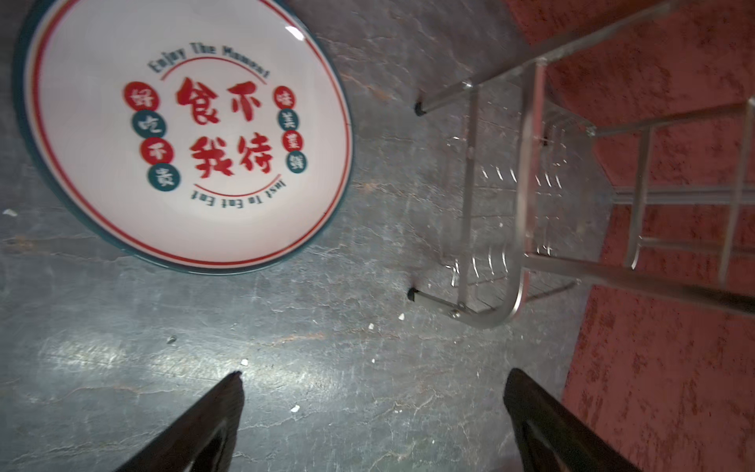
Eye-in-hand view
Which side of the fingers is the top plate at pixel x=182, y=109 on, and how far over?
Left by 13.8 cm.
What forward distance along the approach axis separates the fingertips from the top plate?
14.5 cm.
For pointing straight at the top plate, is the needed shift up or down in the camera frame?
Up.
